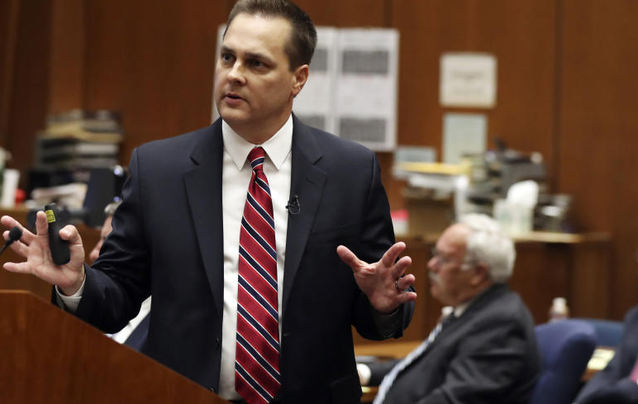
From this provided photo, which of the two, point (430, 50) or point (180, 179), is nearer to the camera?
point (180, 179)

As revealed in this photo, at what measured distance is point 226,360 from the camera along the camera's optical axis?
354 centimetres

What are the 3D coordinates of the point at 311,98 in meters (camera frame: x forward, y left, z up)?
(11.66, 0.04, 0.61)

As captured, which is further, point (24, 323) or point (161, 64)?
point (161, 64)

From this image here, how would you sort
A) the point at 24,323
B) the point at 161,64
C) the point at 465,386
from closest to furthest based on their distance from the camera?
the point at 24,323 → the point at 465,386 → the point at 161,64

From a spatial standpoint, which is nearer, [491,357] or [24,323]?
[24,323]

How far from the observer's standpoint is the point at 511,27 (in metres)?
11.6

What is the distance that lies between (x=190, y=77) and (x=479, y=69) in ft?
5.80

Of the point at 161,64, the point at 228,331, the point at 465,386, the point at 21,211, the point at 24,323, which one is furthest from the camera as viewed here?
the point at 161,64

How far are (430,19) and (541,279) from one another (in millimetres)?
2000

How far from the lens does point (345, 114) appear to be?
11712 millimetres

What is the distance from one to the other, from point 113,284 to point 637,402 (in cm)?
366

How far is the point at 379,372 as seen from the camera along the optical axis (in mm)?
7007

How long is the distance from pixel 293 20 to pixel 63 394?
3.79 feet

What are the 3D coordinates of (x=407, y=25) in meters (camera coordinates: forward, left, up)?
(11.65, -0.52, 1.05)

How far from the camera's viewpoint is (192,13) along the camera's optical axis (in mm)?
11944

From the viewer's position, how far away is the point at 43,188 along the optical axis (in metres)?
11.0

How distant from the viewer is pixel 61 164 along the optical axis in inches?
448

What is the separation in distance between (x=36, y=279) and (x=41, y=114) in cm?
297

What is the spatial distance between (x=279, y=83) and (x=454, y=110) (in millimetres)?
8046

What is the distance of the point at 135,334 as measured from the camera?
517 cm

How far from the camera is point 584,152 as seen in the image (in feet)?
37.6

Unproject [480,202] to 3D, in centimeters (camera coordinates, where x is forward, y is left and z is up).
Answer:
(1060, -87, 0)
